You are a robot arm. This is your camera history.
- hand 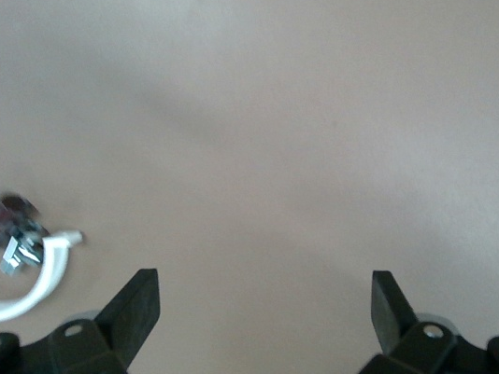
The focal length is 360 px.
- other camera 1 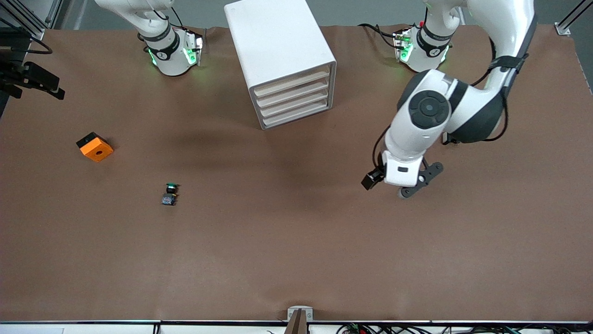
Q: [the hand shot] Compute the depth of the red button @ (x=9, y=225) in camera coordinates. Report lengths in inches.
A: 15.0 inches
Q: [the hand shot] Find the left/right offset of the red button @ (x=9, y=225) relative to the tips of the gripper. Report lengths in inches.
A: left 11.2 inches
